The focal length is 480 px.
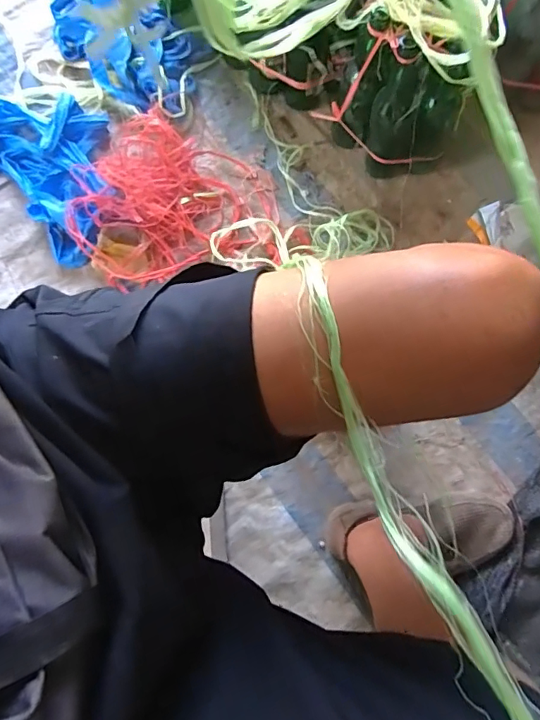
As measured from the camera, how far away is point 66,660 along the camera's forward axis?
0.991ft

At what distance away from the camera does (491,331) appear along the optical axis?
26.5 cm

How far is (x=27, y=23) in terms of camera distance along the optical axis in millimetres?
948

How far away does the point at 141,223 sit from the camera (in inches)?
31.55

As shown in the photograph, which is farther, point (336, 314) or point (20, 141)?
point (20, 141)

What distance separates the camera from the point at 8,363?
0.34m

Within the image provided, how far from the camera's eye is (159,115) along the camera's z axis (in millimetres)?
831

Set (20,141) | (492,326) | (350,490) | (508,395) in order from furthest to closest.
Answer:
(20,141)
(350,490)
(508,395)
(492,326)

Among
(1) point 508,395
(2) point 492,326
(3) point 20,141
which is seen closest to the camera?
(2) point 492,326

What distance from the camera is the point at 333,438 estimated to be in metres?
0.78

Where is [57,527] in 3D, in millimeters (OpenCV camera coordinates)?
(-124, 96, 308)

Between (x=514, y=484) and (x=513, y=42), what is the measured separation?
2.424 ft

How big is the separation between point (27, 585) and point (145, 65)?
2.818 ft

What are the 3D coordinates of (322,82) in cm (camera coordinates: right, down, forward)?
(9.4, -49.3, 79.7)

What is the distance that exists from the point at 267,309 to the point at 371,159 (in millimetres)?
649

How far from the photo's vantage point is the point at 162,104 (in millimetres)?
838

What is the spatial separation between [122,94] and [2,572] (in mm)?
853

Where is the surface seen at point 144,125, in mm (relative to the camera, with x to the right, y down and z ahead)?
(-218, -415, 815)

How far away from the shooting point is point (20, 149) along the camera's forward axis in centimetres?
86.0

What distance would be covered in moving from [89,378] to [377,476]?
19.7cm

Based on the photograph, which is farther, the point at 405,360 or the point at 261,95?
the point at 261,95

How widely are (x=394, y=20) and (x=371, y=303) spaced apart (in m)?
0.52

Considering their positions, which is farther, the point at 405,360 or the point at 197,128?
the point at 197,128
